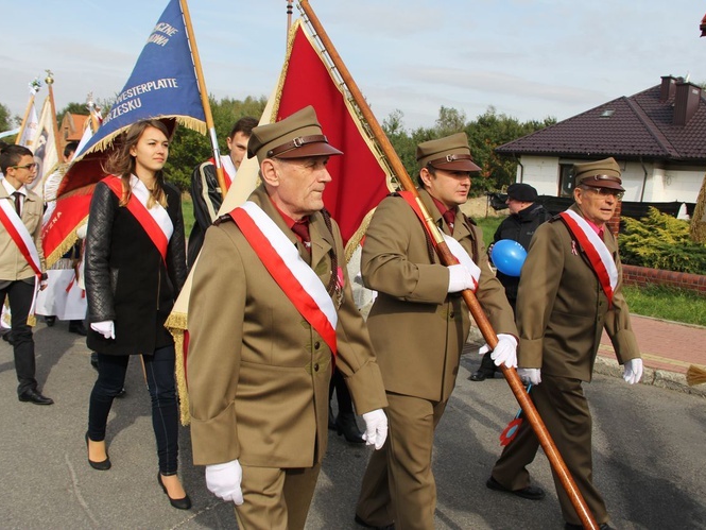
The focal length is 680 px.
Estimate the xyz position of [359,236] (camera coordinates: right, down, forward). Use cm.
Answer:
(4, -18, 436)

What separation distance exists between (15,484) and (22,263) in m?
2.17

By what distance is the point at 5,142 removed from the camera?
7143mm

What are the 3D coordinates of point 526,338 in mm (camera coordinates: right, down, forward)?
(915, 387, 3602)

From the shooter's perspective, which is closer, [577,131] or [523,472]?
[523,472]

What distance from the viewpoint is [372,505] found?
141 inches

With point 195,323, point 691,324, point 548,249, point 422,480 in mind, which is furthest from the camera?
point 691,324

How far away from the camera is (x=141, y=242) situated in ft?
12.6

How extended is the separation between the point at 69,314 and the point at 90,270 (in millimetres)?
4365

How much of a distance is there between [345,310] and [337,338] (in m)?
0.12

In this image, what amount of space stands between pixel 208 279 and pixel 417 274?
109 centimetres

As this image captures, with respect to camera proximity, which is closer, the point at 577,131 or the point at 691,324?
the point at 691,324

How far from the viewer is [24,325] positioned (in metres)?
5.51

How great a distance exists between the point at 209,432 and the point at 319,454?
489 mm

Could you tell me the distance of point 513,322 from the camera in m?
3.33

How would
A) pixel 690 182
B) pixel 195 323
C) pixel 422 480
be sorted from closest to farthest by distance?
pixel 195 323 < pixel 422 480 < pixel 690 182

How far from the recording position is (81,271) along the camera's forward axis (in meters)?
6.84

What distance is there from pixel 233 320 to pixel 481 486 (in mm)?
2566

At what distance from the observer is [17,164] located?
18.7 ft

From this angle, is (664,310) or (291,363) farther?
(664,310)

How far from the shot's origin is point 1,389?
5792 mm

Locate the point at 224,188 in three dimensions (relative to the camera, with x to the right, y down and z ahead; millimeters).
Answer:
(-909, -541, 4842)

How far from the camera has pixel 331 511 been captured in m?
3.83
